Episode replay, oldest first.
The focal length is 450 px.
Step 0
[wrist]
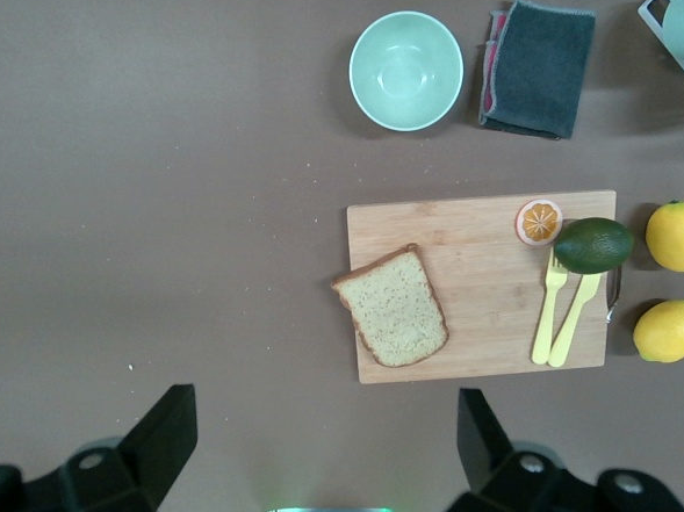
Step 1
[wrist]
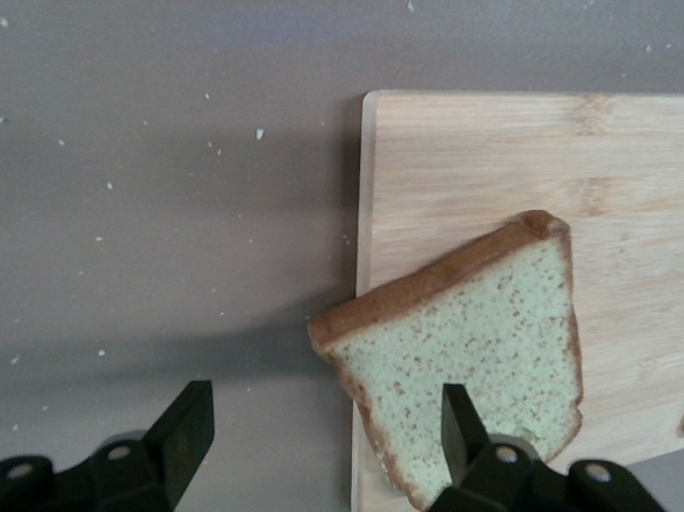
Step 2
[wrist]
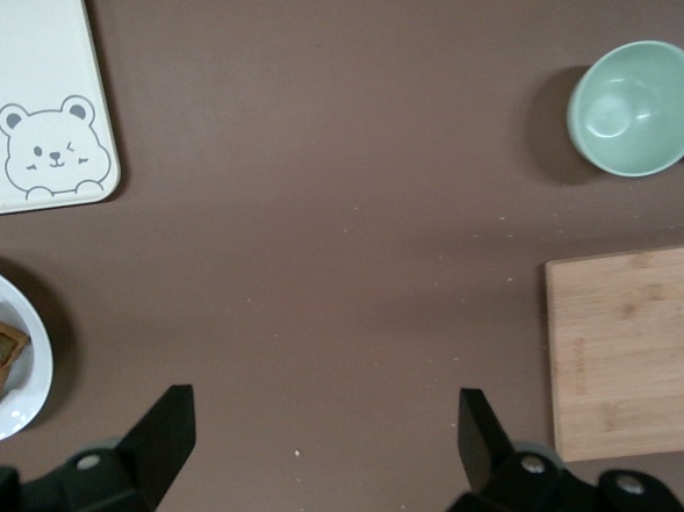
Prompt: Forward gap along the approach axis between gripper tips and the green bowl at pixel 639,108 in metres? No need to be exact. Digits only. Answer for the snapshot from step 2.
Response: 0.30

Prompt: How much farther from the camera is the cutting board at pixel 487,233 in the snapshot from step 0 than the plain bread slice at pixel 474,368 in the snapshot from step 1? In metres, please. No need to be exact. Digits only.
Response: 0.35

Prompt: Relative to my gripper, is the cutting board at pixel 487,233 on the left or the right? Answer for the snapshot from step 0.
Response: right

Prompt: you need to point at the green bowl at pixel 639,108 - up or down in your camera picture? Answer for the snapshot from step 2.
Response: up

